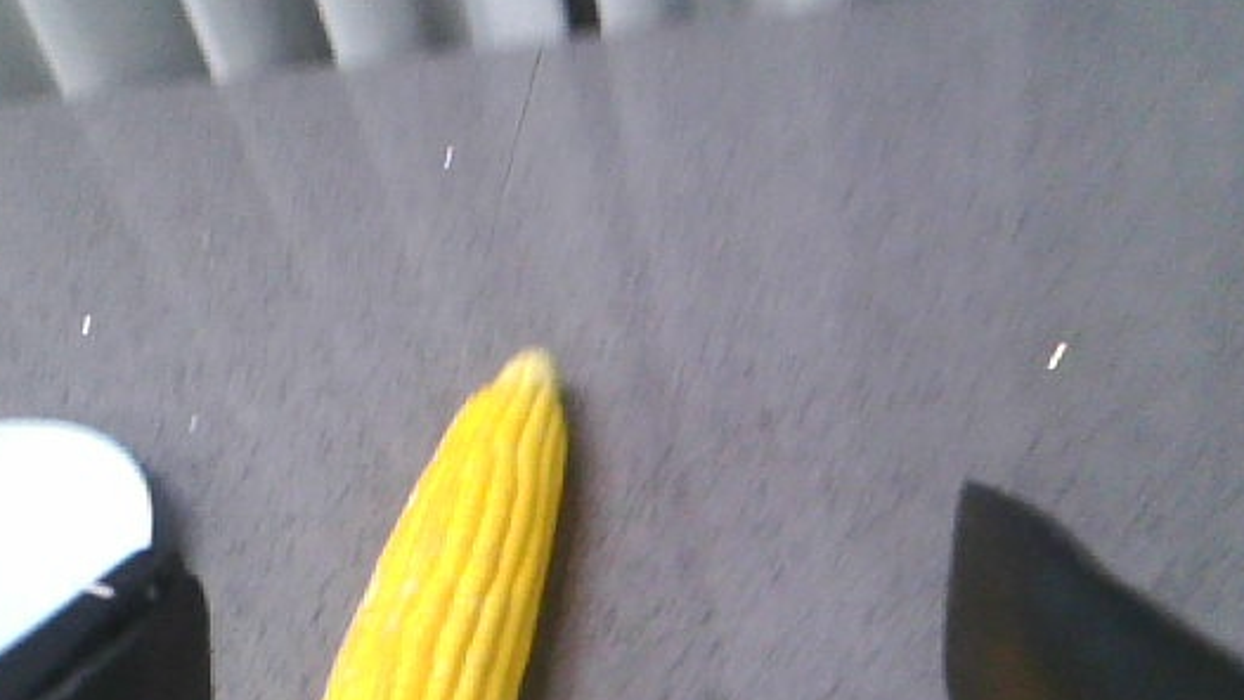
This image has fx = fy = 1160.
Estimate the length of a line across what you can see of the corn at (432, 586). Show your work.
Real size: about 4.8 cm
Endpoints: (377, 568), (534, 620)
Apparent size = sqrt((534 - 377)^2 + (620 - 568)^2) = 165 px
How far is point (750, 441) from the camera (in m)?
0.417
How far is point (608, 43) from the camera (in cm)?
70.6
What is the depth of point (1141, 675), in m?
0.084
